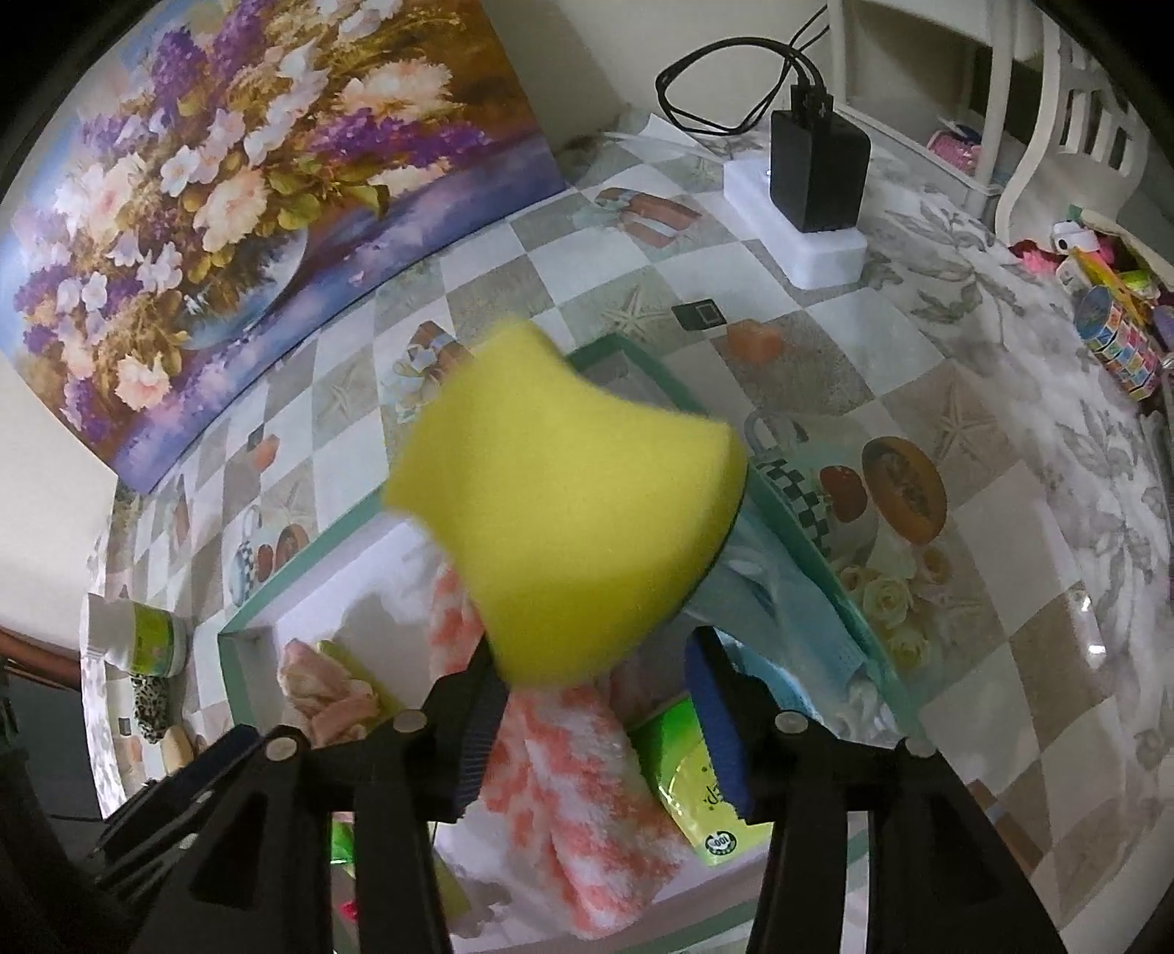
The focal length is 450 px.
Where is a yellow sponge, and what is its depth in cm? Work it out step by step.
Pixel: (577, 508)
Edge pixels: (489, 638), (613, 396)
Size in pixels = sqrt((613 - 489)^2 + (638 - 396)^2) = 272 px
Physical size: about 7.1 cm
Depth = focal length * physical size / size in pixels = 450 * 7.1 / 272 = 11.7 cm
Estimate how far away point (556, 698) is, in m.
0.121
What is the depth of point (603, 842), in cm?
11.2
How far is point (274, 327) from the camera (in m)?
0.296
